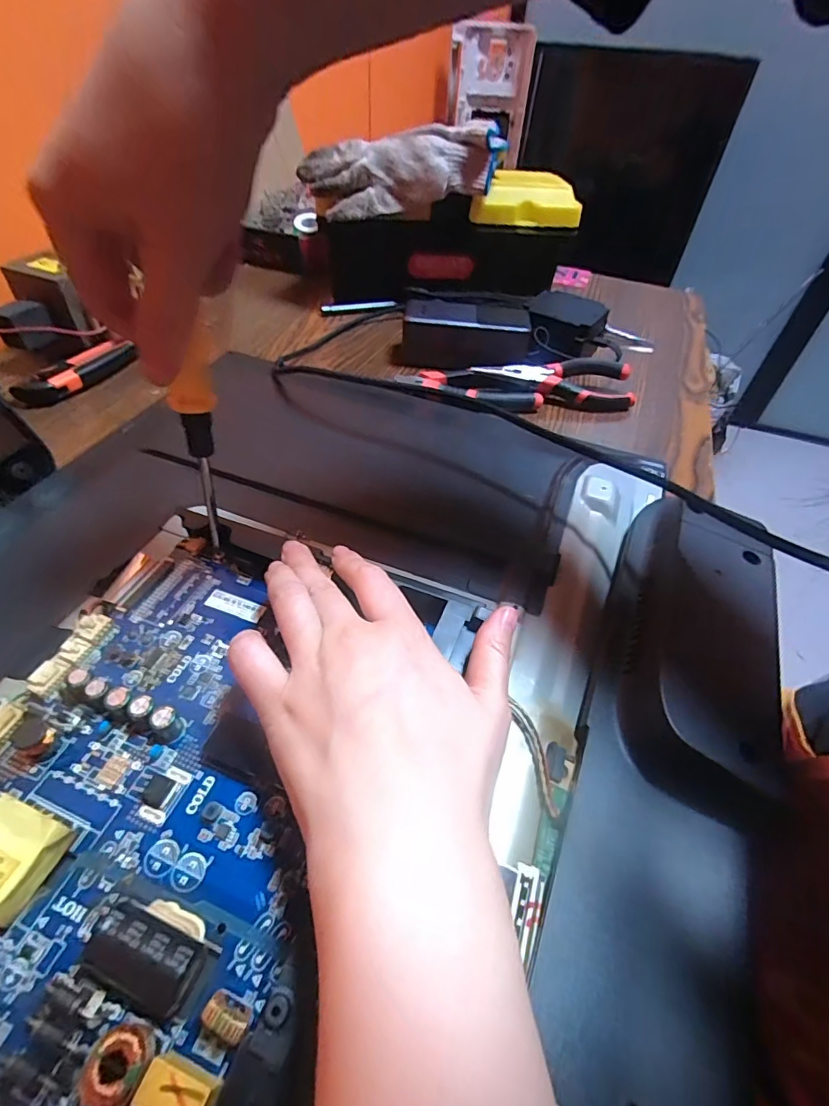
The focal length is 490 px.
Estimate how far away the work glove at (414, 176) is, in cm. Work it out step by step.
Opposite edges: (300, 183), (507, 144)
Actual size across the view ≈ 21.7 cm
Apparent size = √((507 - 300)² + (183 - 144)²) = 211 px
Depth = focal length · actual size / apparent size = 490 · 21.7 / 211 = 50.4 cm
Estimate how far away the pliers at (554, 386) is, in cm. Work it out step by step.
Opposite edges: (475, 377), (629, 377)
Actual size across the view ≈ 15.1 cm
Apparent size = 629 - 475 = 154 px
Depth = focal length · actual size / apparent size = 490 · 15.1 / 154 = 48.0 cm
